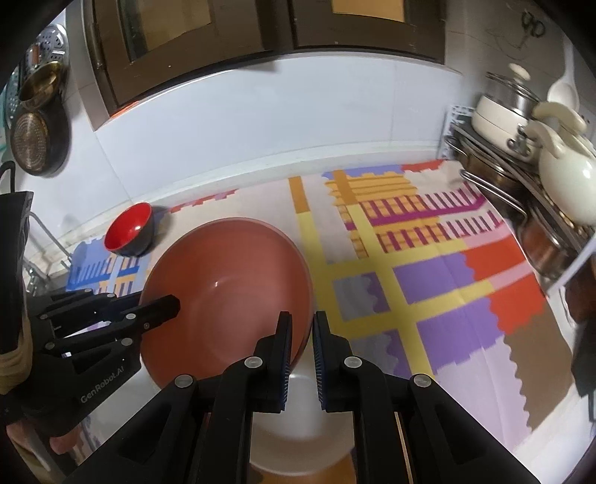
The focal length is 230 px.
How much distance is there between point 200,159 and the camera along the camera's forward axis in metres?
0.371

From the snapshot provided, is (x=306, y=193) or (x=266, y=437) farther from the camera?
(x=306, y=193)

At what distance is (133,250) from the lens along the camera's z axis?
318mm

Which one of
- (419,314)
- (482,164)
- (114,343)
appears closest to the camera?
(114,343)

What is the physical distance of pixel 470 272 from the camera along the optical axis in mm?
270

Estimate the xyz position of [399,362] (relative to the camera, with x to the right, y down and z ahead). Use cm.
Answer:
(10.7, 11.6, 21.7)

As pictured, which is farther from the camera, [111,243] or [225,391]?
[111,243]

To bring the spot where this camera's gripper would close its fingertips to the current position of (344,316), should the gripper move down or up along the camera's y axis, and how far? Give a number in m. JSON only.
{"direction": "down", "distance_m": 0.034}

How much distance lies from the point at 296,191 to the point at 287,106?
157 mm

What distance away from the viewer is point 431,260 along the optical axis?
0.292 meters

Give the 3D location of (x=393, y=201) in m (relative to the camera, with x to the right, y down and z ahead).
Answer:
(0.162, -0.097, 0.373)

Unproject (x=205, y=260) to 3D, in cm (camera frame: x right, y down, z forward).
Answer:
(-7.3, 0.3, 16.3)

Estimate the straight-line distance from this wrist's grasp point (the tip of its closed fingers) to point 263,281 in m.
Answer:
0.046

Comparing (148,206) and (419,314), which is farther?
(148,206)

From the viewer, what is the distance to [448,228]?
12.80 inches

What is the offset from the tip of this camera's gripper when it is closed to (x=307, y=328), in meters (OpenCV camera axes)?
(0.002, 0.000, -0.017)

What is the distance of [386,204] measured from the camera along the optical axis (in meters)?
0.370

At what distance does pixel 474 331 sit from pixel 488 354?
0.039 metres

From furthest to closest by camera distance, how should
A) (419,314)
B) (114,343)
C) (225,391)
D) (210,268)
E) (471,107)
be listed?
(471,107), (419,314), (210,268), (114,343), (225,391)

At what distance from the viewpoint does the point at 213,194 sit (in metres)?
0.414

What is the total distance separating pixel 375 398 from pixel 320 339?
4.1 cm

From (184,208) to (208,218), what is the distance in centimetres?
7.2

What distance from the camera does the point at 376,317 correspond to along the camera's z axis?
25.3 centimetres

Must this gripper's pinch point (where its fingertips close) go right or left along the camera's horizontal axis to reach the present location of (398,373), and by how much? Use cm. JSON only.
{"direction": "right", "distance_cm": 10.3}

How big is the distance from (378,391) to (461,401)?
0.225 meters

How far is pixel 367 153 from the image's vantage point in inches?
16.22

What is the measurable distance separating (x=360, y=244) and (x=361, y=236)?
0.016 metres
